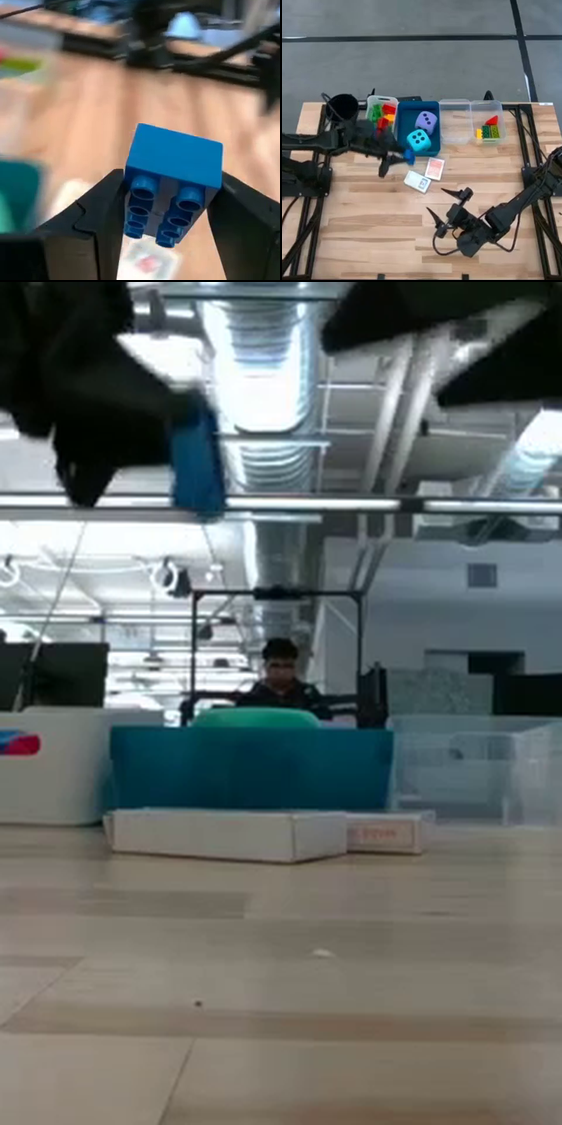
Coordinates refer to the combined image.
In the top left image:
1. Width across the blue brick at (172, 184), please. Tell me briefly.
The physical width of the blue brick at (172, 184) comes out to 3.1 centimeters.
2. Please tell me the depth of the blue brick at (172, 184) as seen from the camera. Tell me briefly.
The blue brick at (172, 184) lies at roughly 8.9 centimeters from the camera.
